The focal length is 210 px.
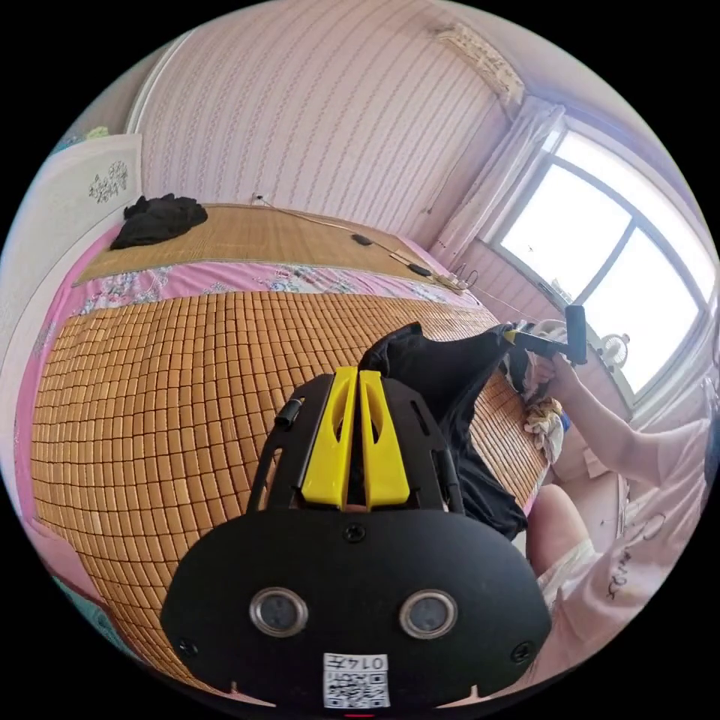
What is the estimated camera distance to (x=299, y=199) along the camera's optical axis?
1.159 metres

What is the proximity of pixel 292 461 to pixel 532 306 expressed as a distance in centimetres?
200.7

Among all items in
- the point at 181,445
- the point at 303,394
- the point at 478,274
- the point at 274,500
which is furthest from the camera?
the point at 478,274

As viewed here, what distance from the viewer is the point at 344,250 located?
0.942 metres

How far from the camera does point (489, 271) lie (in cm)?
163.0

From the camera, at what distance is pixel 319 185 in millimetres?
1132

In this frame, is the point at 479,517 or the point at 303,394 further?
the point at 479,517

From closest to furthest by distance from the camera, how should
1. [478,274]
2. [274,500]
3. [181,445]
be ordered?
1. [274,500]
2. [181,445]
3. [478,274]

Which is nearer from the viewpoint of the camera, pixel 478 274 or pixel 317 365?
pixel 317 365

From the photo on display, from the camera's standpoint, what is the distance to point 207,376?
0.324 metres

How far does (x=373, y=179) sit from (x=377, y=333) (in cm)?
145.3

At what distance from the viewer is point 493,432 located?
52.6 centimetres

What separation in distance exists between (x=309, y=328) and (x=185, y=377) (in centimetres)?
30.2

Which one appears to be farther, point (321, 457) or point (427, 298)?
point (427, 298)

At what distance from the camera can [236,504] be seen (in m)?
0.228

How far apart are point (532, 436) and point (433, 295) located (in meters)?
0.776

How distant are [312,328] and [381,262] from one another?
70.0 cm

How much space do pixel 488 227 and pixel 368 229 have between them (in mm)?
1169

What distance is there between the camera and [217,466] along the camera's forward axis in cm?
24.8

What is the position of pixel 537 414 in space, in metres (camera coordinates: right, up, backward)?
(0.631, -0.169, -0.597)

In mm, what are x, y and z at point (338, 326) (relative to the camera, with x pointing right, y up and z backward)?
(-65, 109, -558)

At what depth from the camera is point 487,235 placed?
1.574m

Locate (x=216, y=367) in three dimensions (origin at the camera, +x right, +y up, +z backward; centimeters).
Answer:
(-27.5, 0.1, -34.2)
